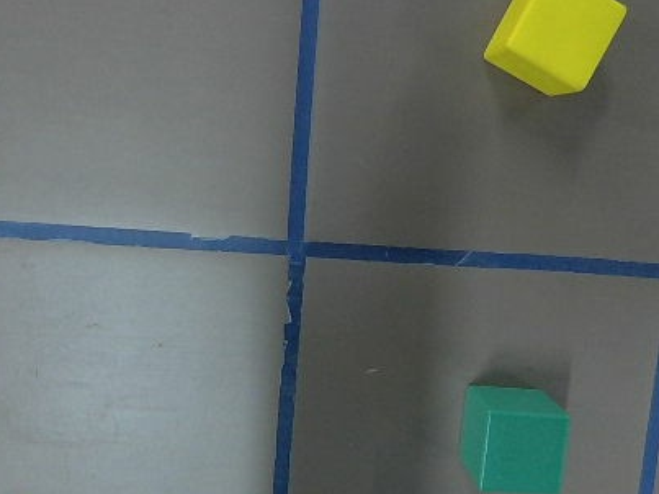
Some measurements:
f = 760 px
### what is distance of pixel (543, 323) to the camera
Around 47.4 cm.

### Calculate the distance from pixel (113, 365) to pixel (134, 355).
I'd say 1.4 cm.

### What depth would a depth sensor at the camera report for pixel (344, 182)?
Approximately 45.3 cm.

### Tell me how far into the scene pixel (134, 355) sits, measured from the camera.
Estimated at 45.7 cm.

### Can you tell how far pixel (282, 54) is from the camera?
Somewhere near 44.0 cm.

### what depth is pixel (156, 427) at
Roughly 46.4 cm from the viewpoint.

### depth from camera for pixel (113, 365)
I'd say 45.7 cm.

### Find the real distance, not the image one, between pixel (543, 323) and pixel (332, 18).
Just about 22.5 cm.

